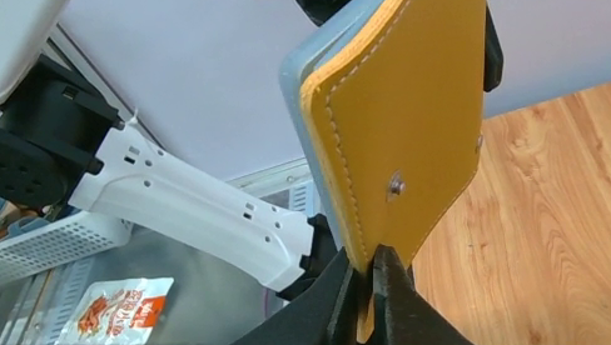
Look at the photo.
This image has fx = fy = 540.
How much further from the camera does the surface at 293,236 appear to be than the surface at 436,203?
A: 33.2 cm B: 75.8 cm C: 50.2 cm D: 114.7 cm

A

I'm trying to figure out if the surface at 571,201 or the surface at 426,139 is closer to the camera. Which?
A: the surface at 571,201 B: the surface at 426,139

B

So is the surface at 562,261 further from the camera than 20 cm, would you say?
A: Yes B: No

A

